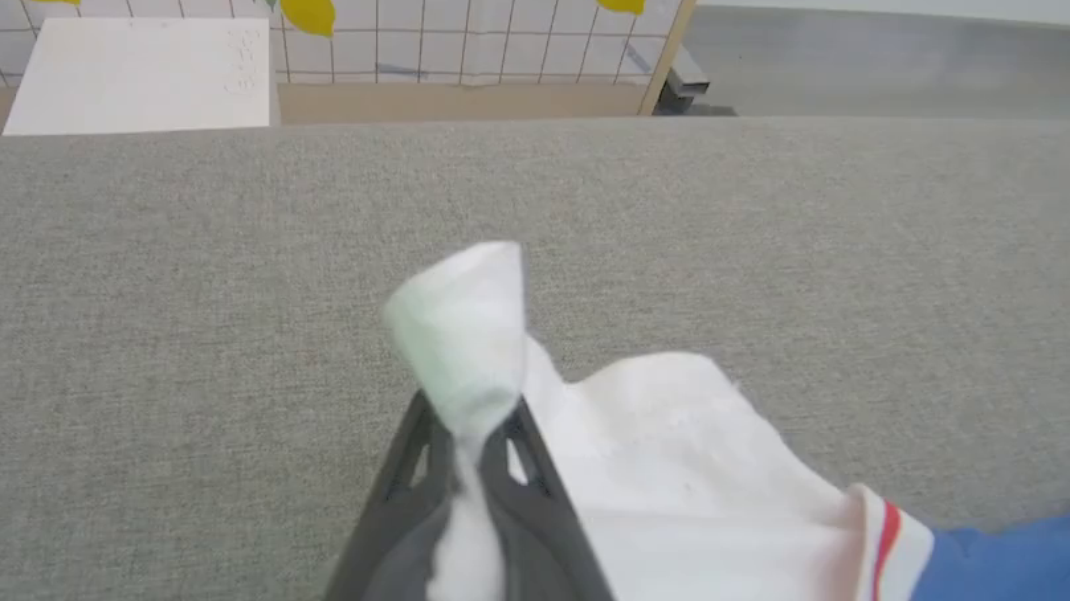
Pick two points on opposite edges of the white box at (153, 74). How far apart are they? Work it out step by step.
Real span: about 23.1 cm
Endpoints: (23, 77), (276, 72)
Span in pixels = sqrt((276 - 23)^2 + (77 - 72)^2) = 253 px
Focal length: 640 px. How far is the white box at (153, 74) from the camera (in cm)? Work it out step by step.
Depth = focal length * real span / span in pixels = 640 * 23.1 / 253 = 58.4 cm
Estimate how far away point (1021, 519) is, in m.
0.16
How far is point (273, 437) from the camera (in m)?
0.16
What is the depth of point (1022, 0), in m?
0.97
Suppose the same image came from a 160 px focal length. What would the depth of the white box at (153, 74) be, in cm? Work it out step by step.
Depth = focal length * real span / span in pixels = 160 * 23.1 / 253 = 14.6 cm
